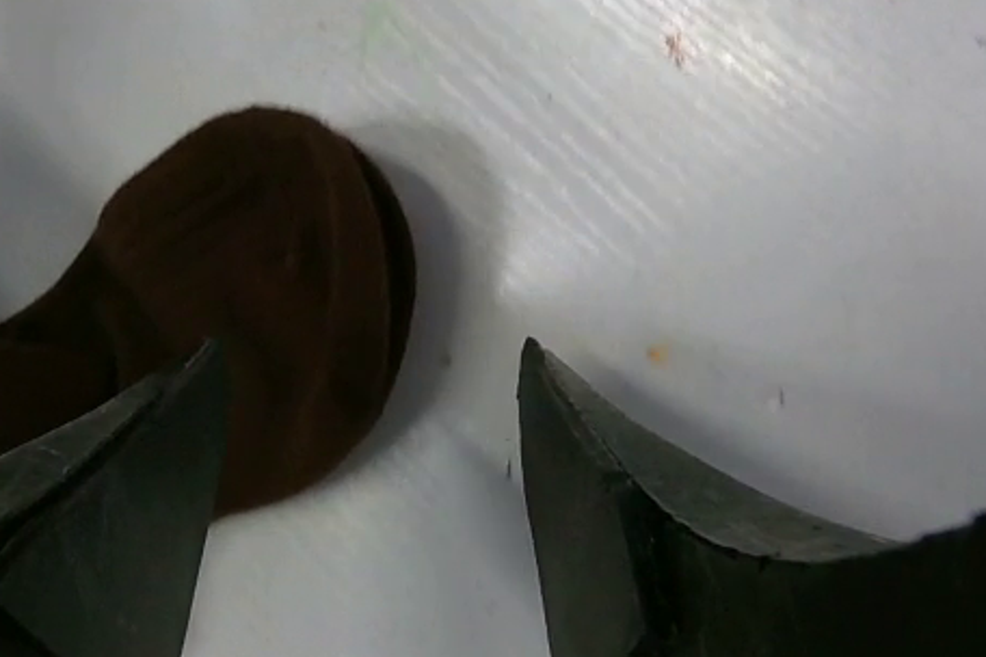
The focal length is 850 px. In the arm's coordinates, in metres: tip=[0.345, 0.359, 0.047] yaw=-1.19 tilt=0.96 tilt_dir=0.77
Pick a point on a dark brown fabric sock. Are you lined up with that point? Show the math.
Dark brown fabric sock: pixel (260, 238)
Going straight down, the gripper lands at: (452, 348)
Error right in the picture ≈ -0.041 m
Error up in the picture ≈ 0.023 m
Picture right, in the arm's axes = (cos(yaw), sin(yaw)) = (cos(-1.19), sin(-1.19)) = (0.372, -0.928)
Picture up, in the arm's axes = (-sin(yaw), cos(yaw)) = (0.928, 0.372)
Move = error right * picture right + error up * picture up = -0.041 * (0.372, -0.928) + 0.023 * (0.928, 0.372) = (0.006, 0.047) m
New position = tip + move = (0.345, 0.359) + (0.006, 0.047) = (0.351, 0.406) m
Distance to move = sqrt(0.006^2 + 0.047^2) = 0.047 m
Lined up (within 0.02 m)? 0.047 >= 0.02, so no
